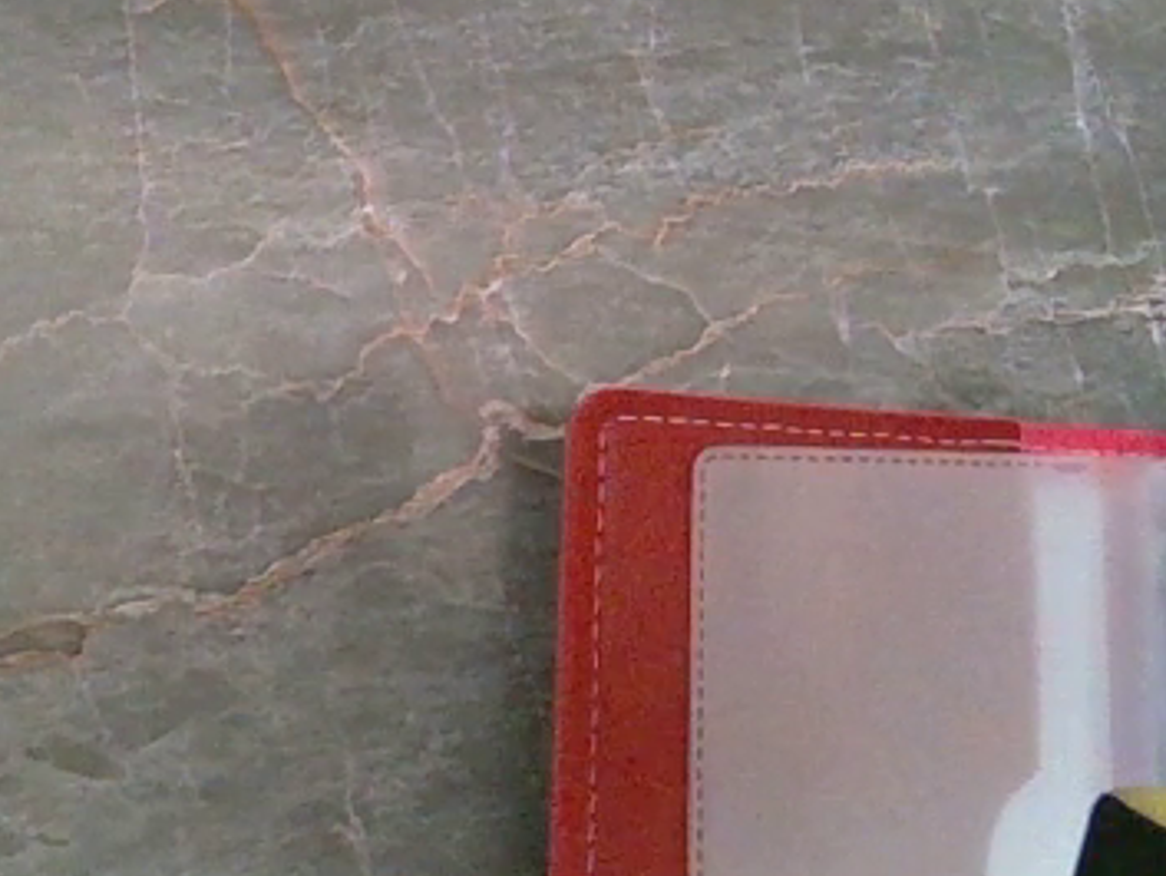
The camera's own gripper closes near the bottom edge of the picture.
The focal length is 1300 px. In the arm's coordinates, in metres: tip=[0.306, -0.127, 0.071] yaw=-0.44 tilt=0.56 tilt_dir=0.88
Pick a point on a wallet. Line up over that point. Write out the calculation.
Wallet: at (870, 642)
Spot straight below the gripper: (367, 718)
Error right in the picture ≈ 0.059 m
Error up in the picture ≈ 0.008 m
Picture right, in the arm's axes = (cos(yaw), sin(yaw)) = (cos(-0.44), sin(-0.44)) = (0.905, -0.426)
Picture up, in the arm's axes = (-sin(yaw), cos(yaw)) = (0.426, 0.905)
Move = error right * picture right + error up * picture up = 0.059 * (0.905, -0.426) + 0.008 * (0.426, 0.905) = (0.057, -0.018) m
New position = tip + move = (0.306, -0.127) + (0.057, -0.018) = (0.363, -0.145) m
Length of the move = sqrt(0.057^2 + (-0.018)^2) = 0.060 m
Already lined up (within 0.02 m)? 0.060 >= 0.02, so no
